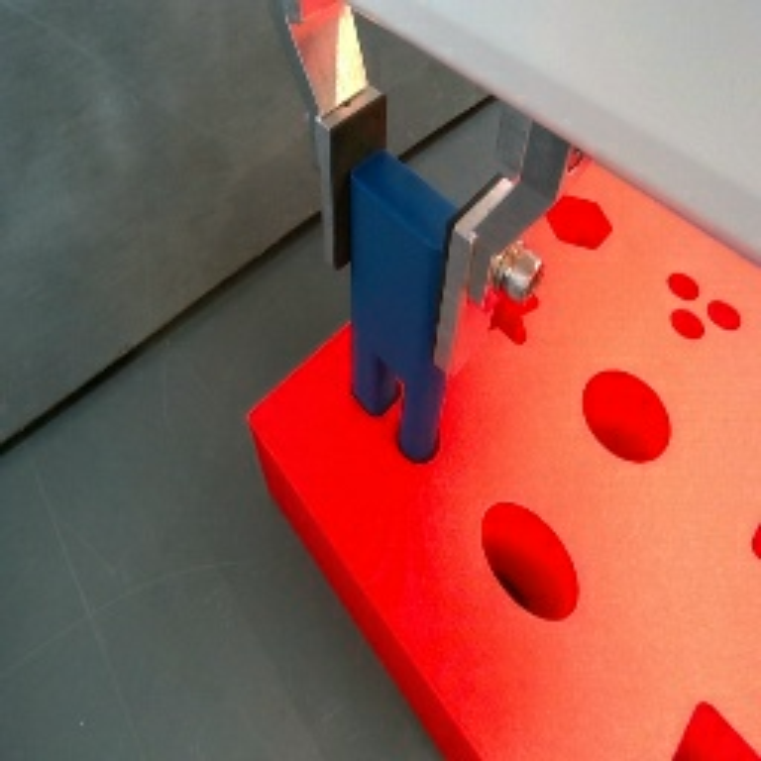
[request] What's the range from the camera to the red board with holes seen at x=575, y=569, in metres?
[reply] 0.165m
